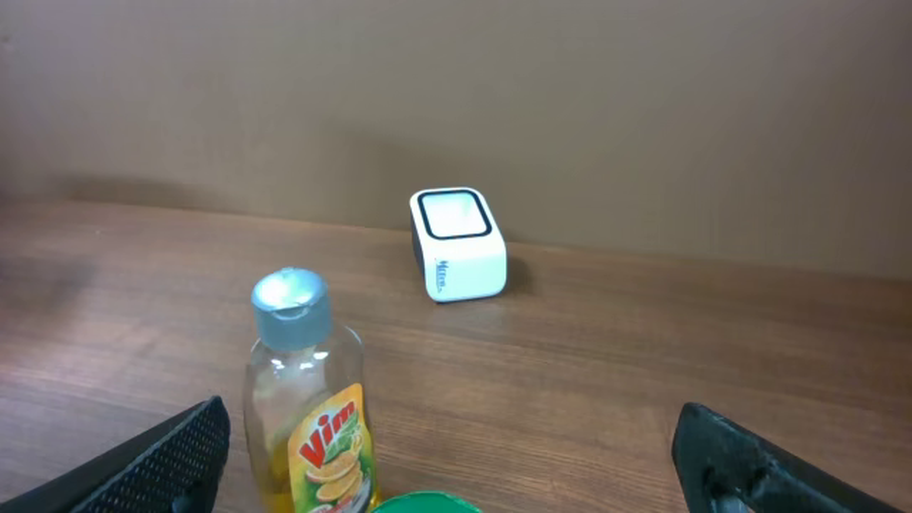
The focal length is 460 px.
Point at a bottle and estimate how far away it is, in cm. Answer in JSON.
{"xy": [305, 412], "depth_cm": 20.1}
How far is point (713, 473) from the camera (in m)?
0.081
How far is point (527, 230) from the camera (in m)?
0.629
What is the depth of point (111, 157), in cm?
74.6
